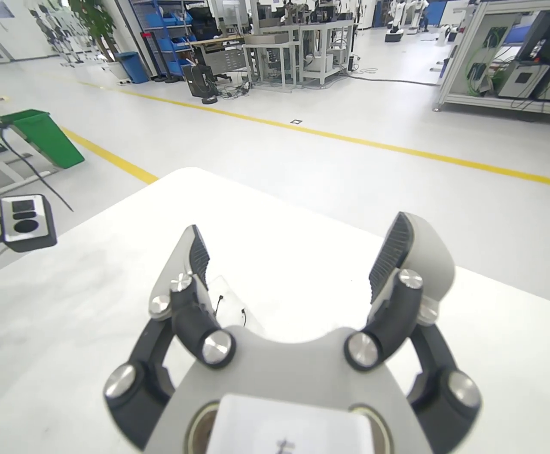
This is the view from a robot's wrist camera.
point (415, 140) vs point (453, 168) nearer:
point (453, 168)
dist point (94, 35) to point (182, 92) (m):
2.13
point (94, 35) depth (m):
3.62
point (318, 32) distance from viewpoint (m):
3.20
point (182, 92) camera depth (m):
3.50
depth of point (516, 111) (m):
2.18
